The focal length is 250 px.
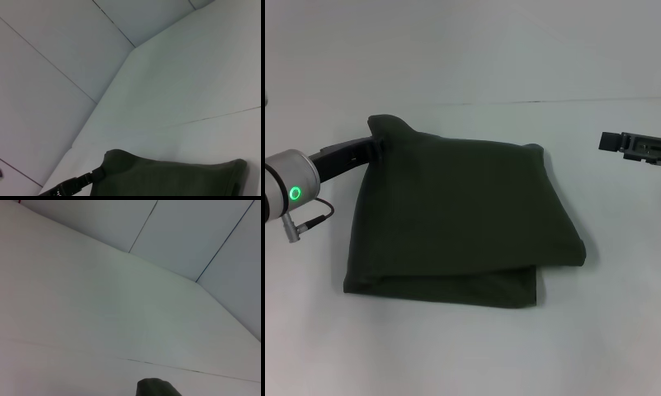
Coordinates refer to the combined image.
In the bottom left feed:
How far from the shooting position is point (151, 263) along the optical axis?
3.181ft

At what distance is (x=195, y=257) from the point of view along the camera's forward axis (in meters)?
1.046

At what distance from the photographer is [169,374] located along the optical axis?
15.25 inches

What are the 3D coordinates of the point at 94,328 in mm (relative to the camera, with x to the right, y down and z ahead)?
(-51, 44, 386)

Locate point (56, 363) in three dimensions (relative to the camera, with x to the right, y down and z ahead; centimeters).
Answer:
(-8.1, 7.3, 28.5)

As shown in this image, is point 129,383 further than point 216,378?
No

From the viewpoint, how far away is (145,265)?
88.9 centimetres

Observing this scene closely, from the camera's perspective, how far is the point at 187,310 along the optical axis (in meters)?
0.709

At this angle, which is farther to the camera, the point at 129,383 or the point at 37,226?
the point at 37,226

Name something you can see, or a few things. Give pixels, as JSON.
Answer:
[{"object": "shirt", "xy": [157, 389]}]

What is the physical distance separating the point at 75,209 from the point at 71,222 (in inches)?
1.63

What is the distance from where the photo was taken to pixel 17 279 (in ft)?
1.284

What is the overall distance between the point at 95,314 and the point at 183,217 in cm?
65.3

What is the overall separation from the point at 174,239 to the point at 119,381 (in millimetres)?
753

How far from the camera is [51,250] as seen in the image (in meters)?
0.567

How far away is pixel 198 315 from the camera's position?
2.370ft

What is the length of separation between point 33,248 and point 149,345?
0.311 metres

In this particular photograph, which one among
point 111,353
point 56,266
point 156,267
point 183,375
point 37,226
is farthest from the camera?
point 156,267
